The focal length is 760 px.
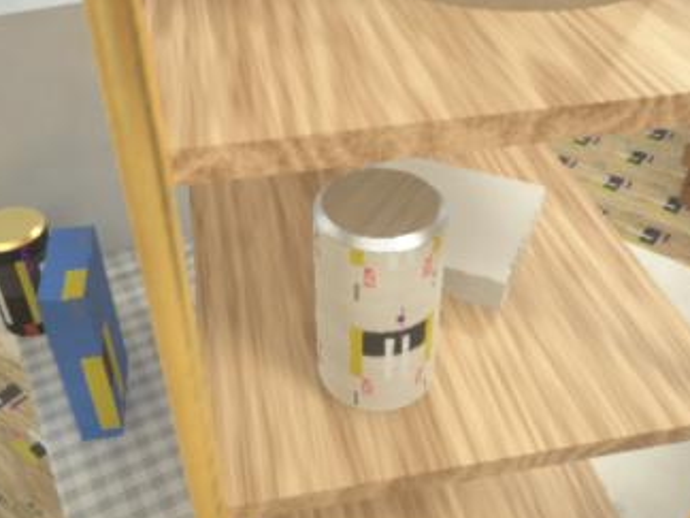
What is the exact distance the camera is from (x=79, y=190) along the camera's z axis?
0.81 m

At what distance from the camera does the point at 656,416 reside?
425mm

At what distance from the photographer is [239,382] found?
44.3cm

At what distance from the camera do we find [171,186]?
25.4 cm

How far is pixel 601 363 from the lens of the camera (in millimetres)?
453

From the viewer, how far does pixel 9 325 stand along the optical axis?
0.76 metres

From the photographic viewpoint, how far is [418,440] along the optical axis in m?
0.41

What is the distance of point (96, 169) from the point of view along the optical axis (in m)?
0.80

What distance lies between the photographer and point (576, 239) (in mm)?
539
